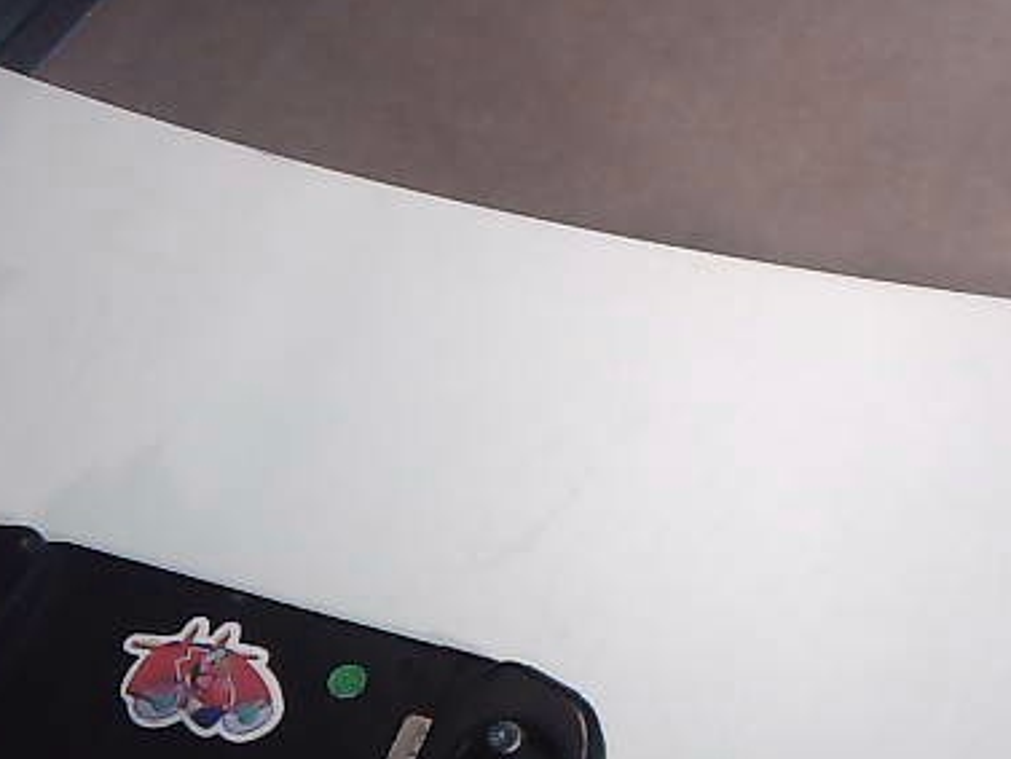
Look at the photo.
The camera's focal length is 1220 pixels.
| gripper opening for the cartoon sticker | 2.8 cm. |
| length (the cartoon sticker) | 4.2 cm. |
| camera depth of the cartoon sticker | 32.1 cm. |
